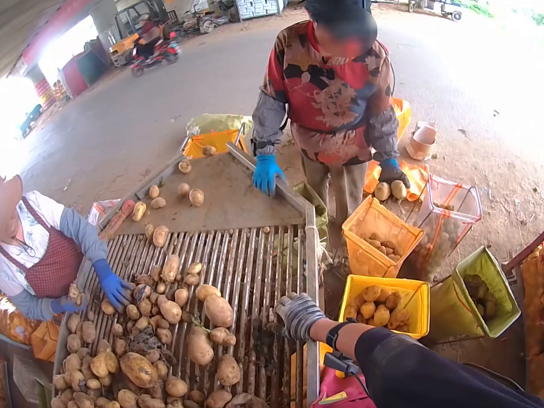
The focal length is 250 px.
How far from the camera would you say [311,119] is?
2.623 feet

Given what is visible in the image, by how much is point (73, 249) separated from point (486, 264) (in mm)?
1650

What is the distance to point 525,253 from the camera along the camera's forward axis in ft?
2.870

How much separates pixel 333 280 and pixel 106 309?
1.220 m

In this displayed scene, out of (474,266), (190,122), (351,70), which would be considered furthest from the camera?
(190,122)

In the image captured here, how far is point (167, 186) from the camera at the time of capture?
1.039 m

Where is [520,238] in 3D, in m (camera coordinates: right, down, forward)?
(1.757, 0.235, 1.083)

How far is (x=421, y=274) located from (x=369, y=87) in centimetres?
102.1

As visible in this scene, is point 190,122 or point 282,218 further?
point 190,122

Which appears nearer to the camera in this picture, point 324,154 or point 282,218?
point 282,218

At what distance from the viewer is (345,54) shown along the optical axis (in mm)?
592

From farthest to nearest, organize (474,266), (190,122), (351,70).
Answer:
(190,122) > (474,266) > (351,70)

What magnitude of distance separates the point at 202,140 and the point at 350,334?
1.243m

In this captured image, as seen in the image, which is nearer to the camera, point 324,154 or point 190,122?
point 324,154

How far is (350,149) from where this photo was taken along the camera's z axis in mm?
872

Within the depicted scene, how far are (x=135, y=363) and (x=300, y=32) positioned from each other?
1055 millimetres

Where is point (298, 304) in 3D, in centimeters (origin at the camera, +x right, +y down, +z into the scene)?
(5.7, 22.9, 53.4)

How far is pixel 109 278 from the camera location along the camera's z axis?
2.272ft

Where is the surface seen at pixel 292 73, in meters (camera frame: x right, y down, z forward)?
(0.055, -0.411, 0.705)

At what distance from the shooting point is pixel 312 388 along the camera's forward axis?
42.6 cm

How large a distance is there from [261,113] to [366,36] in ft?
1.412

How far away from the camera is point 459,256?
1.204 meters

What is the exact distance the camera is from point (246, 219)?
830 mm
